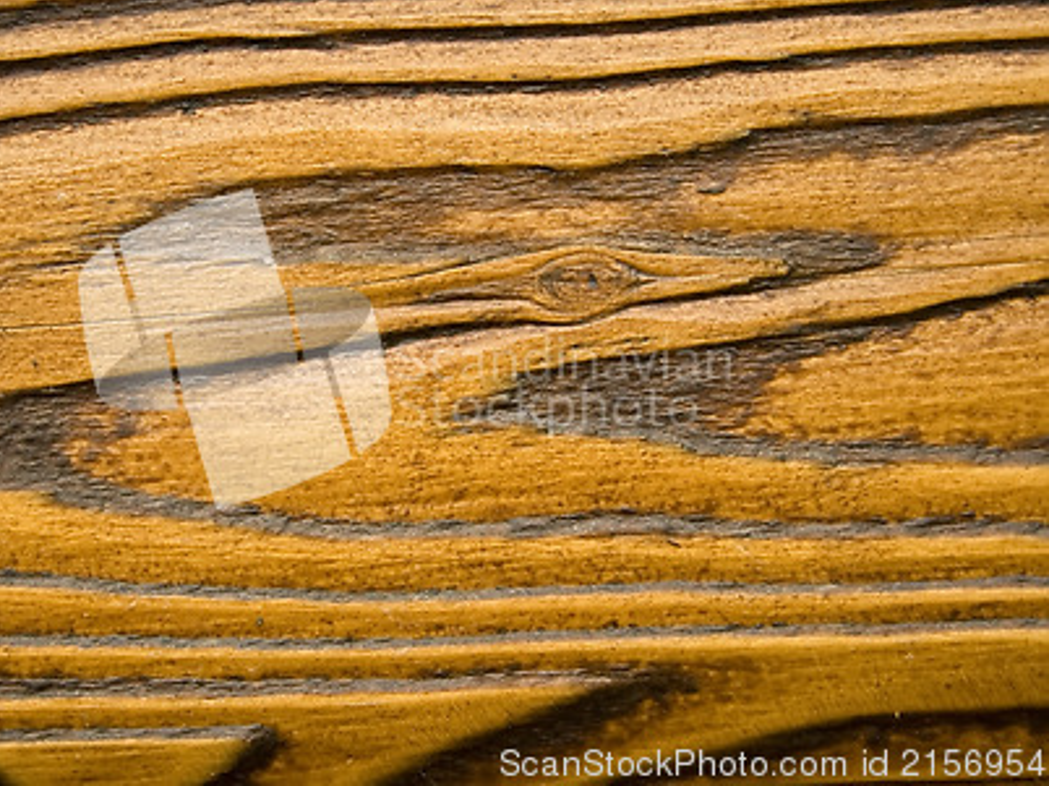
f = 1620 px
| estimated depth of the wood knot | 8 in |
